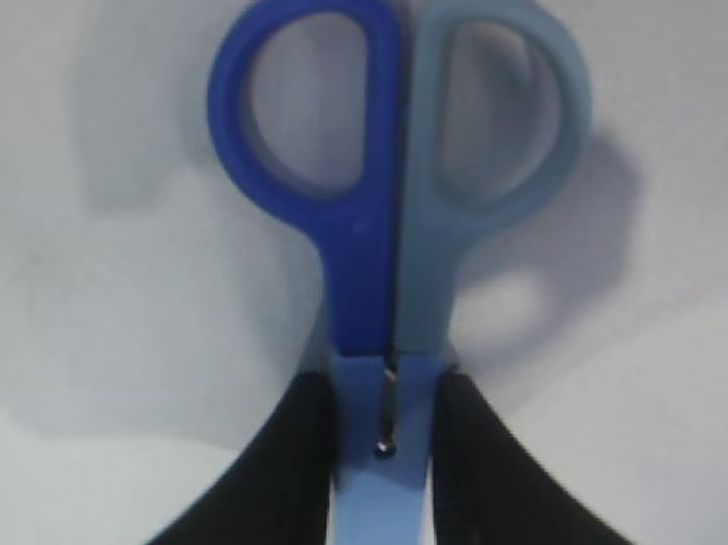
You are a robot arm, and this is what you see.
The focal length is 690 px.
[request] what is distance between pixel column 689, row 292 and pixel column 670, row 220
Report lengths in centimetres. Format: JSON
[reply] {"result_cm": 1.4}
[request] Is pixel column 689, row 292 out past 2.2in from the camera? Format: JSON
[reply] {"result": true}
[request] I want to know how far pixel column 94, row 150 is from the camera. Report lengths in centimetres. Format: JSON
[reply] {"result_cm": 9.8}
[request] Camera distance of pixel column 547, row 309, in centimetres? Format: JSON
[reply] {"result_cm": 11.5}
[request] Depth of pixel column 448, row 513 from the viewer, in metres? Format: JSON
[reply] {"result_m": 0.102}
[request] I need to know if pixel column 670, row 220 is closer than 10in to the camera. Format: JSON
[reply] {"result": true}
